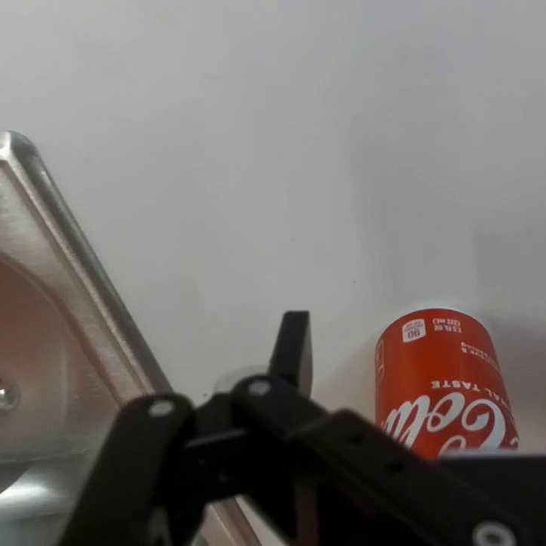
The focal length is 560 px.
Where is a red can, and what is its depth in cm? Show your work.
Pixel: (437, 371)
Endpoints: (375, 390), (502, 375)
Size in pixels = sqrt((502 - 375)^2 + (390 - 375)^2) = 128 px
True size ≈ 5.5 cm
Distance from the camera = focal length * true size / size in pixels = 560 * 5.5 / 128 = 24.1 cm
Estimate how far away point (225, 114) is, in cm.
21.1
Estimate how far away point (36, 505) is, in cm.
48.6
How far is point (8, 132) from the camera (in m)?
0.217
